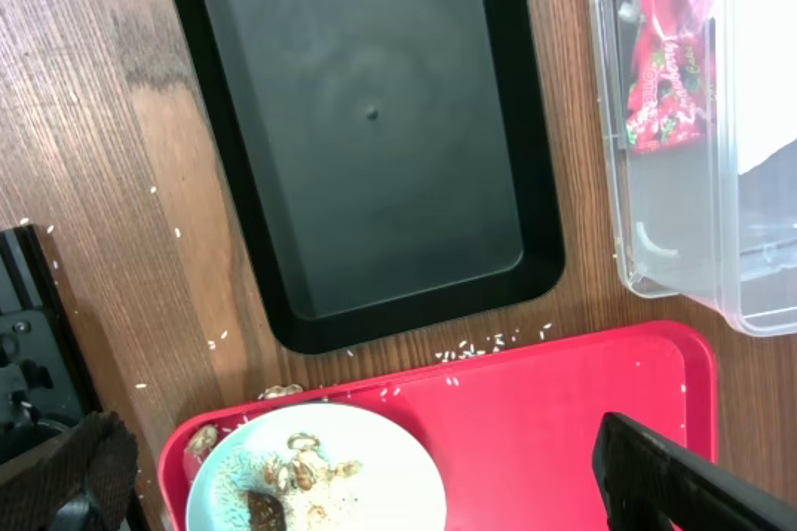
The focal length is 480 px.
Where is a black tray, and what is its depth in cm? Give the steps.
Position in the image: (371, 95)
Endpoints: (229, 181), (541, 102)
Size in the image = √((541 − 229)² + (181 − 102)²) = 322 px
Physical size ≈ 20.9 cm
Depth = focal length × physical size ÷ size in the image = 480 × 20.9 ÷ 322 = 31.2 cm
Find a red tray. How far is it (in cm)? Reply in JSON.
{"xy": [500, 410], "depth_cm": 36.0}
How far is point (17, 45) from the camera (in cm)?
28.7
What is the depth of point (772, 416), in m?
0.38
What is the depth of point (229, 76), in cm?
29.8
